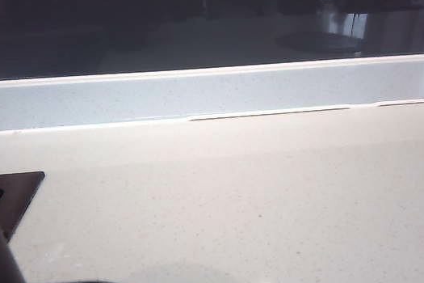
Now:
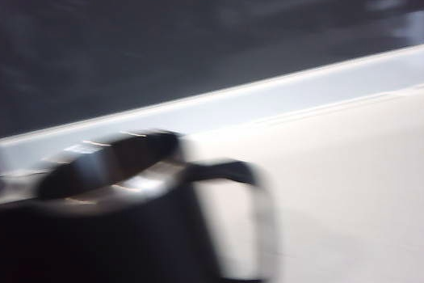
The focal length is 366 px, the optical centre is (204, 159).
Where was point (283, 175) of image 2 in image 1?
[213, 207]
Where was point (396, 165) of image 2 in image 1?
[354, 213]
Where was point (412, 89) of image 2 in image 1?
[363, 104]
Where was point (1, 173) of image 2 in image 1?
out of view
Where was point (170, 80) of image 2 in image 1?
[80, 48]
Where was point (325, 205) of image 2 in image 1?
[267, 272]
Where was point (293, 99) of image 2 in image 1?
[234, 97]
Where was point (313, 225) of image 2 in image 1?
out of view
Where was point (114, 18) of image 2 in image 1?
out of view
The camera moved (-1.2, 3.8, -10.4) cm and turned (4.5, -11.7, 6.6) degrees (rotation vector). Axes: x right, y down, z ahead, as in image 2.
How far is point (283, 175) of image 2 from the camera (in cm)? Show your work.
In image 1: (213, 207)
Lens distortion: small
With the camera's turn undone = (213, 207) rotated by (-4.5, 11.7, -6.6) degrees = (297, 233)
Parallax in y = 233 - 175 = 58 px
Pixels from centre = 233 - 159 = 74 px
Depth = (focal length * move down - pixels from centre * move ahead) / parallax = (366 * 3.8 - 74 * (-10.4)) / 58 = (1390.8 - (-769.6)) / 58 = 2160.4 / 58 = 37.2 cm
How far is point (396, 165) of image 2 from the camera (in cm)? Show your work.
In image 1: (354, 213)
Lens distortion: small
With the camera's turn undone = (354, 213) rotated by (-4.5, 11.7, -6.6) degrees = (462, 226)
Parallax in x = 462 - 396 = 66 px
Pixels from centre = 462 - 204 = 258 px
Depth = (focal length * move right - pixels from centre * move ahead) / parallax = (366 * (-1.2) - 258 * (-10.4)) / 66 = (-439.2 - (-2683.2)) / 66 = 2244 / 66 = 34.0 cm
